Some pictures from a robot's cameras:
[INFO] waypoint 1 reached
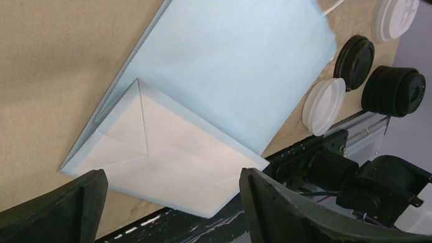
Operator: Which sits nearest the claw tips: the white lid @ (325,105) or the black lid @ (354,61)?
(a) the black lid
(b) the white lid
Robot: (b)
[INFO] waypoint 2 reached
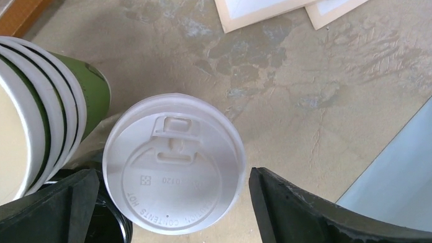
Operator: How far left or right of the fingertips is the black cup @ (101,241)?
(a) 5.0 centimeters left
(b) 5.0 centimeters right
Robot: (a)
